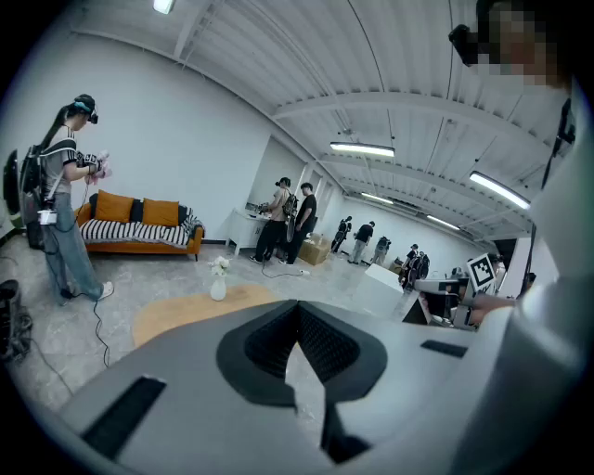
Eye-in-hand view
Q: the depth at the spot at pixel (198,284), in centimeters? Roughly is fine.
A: 140 centimeters
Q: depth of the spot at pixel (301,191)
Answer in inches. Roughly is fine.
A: 161 inches
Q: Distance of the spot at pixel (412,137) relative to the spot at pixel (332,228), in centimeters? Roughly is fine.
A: 441 centimeters
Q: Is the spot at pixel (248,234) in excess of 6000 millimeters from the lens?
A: No
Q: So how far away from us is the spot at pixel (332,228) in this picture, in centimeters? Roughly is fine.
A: 578 centimeters
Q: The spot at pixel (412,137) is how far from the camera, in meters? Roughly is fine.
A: 1.58 meters
